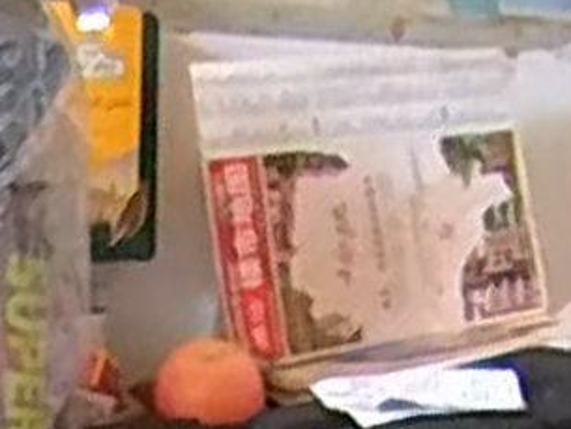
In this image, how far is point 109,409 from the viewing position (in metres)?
0.955

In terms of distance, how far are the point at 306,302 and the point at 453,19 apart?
0.351 meters

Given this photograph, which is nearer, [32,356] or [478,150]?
[32,356]

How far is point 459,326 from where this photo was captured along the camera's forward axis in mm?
1114

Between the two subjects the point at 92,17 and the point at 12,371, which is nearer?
the point at 12,371

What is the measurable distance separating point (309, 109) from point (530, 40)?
0.334 metres

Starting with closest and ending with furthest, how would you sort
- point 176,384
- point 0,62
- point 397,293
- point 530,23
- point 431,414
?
point 0,62 → point 431,414 → point 176,384 → point 397,293 → point 530,23

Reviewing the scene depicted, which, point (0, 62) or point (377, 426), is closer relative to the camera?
point (0, 62)

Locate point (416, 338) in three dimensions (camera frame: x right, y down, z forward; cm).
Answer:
(9.9, 9.3, 110.5)

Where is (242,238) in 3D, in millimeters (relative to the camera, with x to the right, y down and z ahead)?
(-30, 17, 1049)

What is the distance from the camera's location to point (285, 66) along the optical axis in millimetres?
1076

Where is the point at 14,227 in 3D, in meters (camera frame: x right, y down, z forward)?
(-0.136, 0.007, 0.747)

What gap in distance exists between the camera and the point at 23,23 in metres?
0.757

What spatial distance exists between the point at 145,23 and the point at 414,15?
0.966 ft

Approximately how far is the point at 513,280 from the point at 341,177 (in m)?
0.177

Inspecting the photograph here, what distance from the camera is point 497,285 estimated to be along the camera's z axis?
1169 millimetres

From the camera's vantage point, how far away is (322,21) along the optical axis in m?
1.218

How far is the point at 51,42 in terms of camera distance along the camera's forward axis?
0.779m

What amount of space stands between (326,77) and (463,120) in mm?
132

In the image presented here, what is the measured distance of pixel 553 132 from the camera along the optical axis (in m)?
1.433

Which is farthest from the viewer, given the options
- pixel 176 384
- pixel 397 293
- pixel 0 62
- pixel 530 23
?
pixel 530 23

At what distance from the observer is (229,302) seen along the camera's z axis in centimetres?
104.4

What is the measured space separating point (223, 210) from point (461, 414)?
27.0cm
